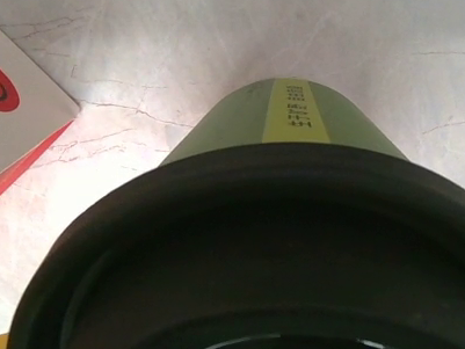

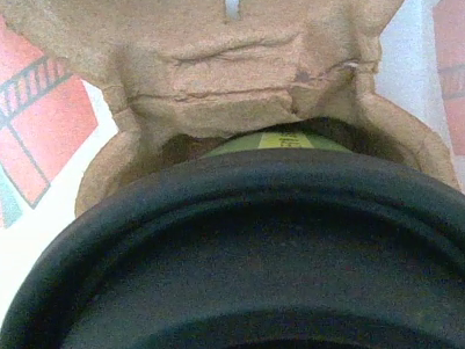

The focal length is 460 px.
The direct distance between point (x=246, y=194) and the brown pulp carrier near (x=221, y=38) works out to 0.067 metres.
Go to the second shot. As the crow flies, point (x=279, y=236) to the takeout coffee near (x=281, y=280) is 0.008 metres.
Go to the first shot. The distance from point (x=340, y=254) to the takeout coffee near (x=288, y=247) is 0.006 metres.
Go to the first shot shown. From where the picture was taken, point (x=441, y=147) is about 0.163 metres away.
